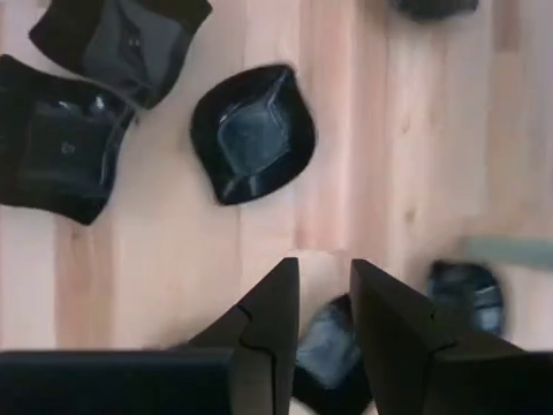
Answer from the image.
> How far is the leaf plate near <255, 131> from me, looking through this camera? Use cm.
Roughly 27.3cm.
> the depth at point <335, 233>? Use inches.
Roughly 12.1in.
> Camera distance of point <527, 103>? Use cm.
Roughly 33.4cm.
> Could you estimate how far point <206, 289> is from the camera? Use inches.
Roughly 11.5in.
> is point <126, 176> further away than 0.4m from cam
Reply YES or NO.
NO.
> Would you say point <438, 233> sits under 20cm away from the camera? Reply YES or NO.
NO.
